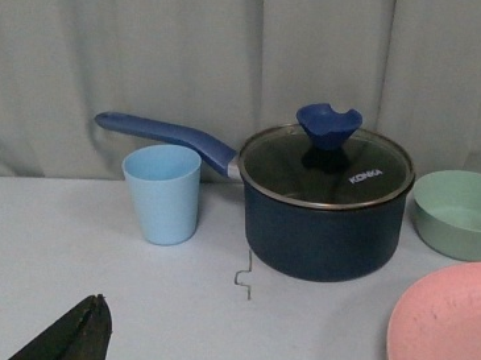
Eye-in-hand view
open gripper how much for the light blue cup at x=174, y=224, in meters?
Looks like 0.064 meters.
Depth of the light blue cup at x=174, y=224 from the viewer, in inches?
Maybe 20.8 inches.
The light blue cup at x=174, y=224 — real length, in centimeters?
It comes to about 10.3 centimeters.
